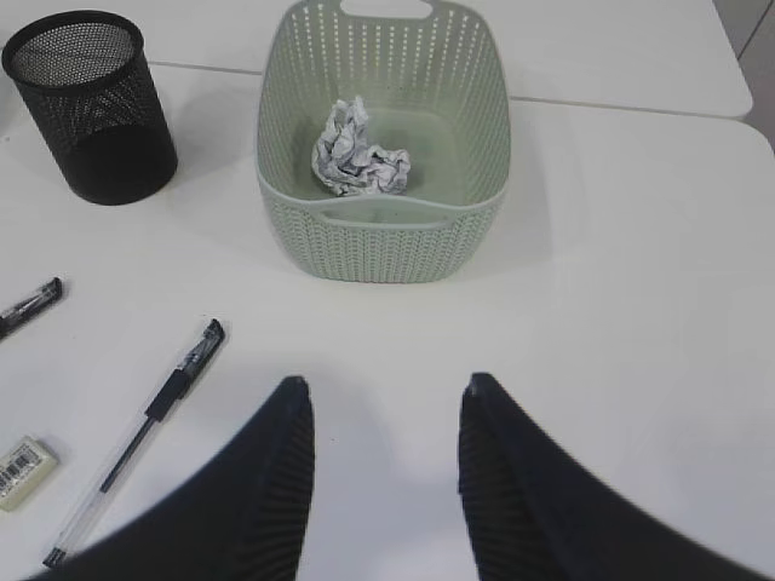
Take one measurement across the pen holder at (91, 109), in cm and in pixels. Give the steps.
Real span: about 8.0 cm
Edge pixels: (42, 136), (151, 75)
Span in the image = sqrt((151 - 42)^2 + (136 - 75)^2) = 125 px
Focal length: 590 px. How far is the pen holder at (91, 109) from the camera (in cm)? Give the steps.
Distance from the camera = focal length * real span / span in the image = 590 * 8.0 / 125 = 37.8 cm
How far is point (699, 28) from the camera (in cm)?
59.5
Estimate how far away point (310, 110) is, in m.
0.480
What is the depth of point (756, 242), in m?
0.433
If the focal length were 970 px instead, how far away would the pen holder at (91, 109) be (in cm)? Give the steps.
Distance from the camera = focal length * real span / span in the image = 970 * 8.0 / 125 = 62.1 cm
